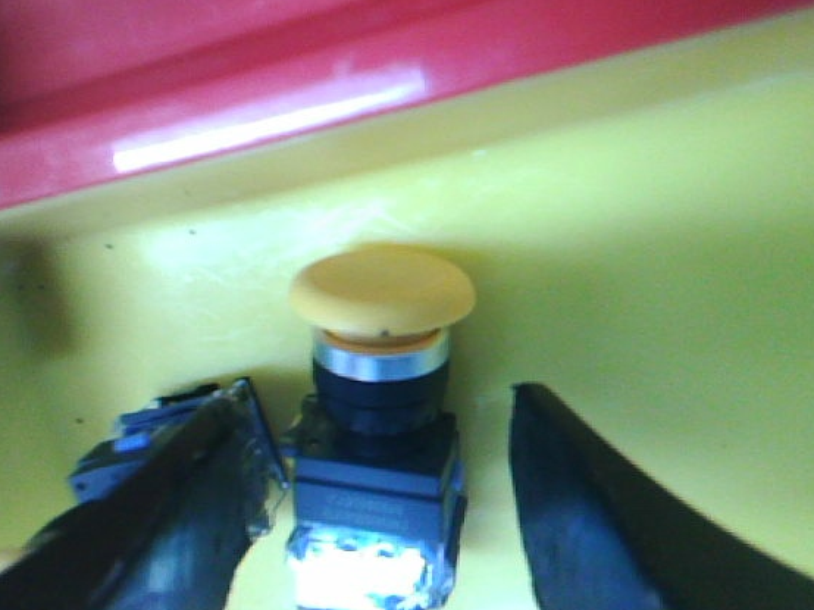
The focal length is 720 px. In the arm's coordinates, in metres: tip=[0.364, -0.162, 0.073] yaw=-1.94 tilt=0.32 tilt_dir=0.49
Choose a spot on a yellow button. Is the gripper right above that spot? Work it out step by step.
Yellow button: pixel (381, 293)
Where the gripper would land: (417, 383)
Error right in the image ≈ -0.007 m
Error up in the image ≈ 0.019 m
Image right, in the arm's axes = (cos(yaw), sin(yaw)) = (cos(-1.94), sin(-1.94)) = (-0.361, -0.933)
Image up, in the arm's axes = (-sin(yaw), cos(yaw)) = (0.933, -0.361)
Move = error right · image right + error up · image up = -0.007 · (-0.361, -0.933) + 0.019 · (0.933, -0.361) = (0.020, 0.000) m
Goal = tip + move = (0.364, -0.162) + (0.020, 0.000) = (0.384, -0.162) m
Distance to move = √(0.020² + 0.000²) = 0.02000 m
Lined up (within 0.02 m)? 0.02000 ≥ 0.02, so no
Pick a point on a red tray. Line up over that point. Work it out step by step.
Red tray: pixel (199, 36)
Where the gripper would land: (417, 383)
Error right in the image ≈ -0.053 m
Error up in the image ≈ 0.074 m
Image right, in the arm's axes = (cos(yaw), sin(yaw)) = (cos(-1.94), sin(-1.94)) = (-0.361, -0.933)
Image up, in the arm's axes = (-sin(yaw), cos(yaw)) = (0.933, -0.361)
Move = error right · image right + error up · image up = -0.053 · (-0.361, -0.933) + 0.074 · (0.933, -0.361) = (0.088, 0.023) m
Goal = tip + move = (0.364, -0.162) + (0.088, 0.023) = (0.452, -0.139) m
Distance to move = √(0.088² + 0.023²) = 0.091 m
Lined up already (within 0.02 m)? 0.091 ≥ 0.02, so no
